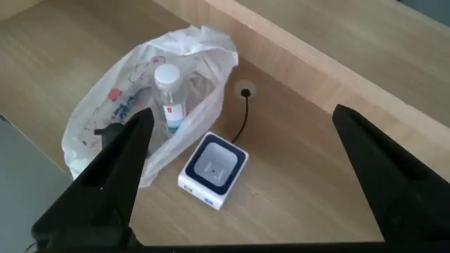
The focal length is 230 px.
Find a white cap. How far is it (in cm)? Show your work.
Pixel: (167, 76)
Edge pixels: (155, 76), (180, 76)
Size in the image = 180 - 155 = 25 px
Actual size ≈ 3.6 cm
Distance = focal length * actual size / size in the image = 230 * 3.6 / 25 = 33.1 cm
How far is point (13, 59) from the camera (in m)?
0.47
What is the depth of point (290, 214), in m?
0.40
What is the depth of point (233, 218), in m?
0.39
